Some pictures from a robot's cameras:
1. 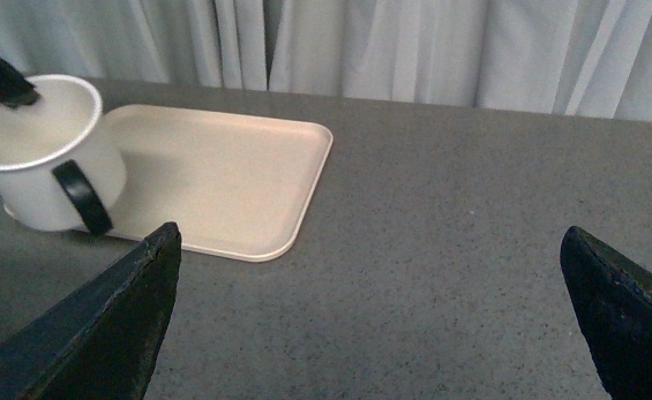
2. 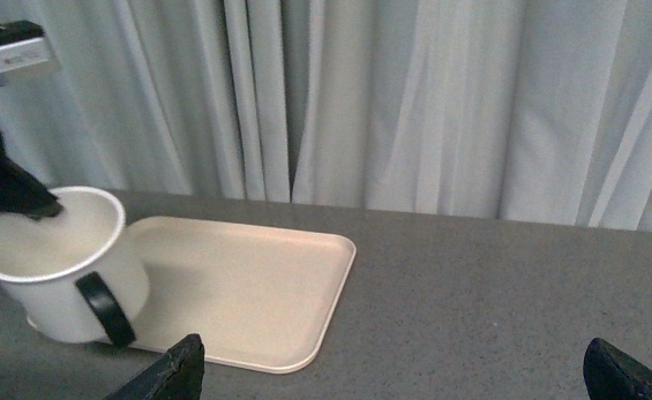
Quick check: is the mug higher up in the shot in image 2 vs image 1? No.
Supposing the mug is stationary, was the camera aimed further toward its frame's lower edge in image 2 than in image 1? No.
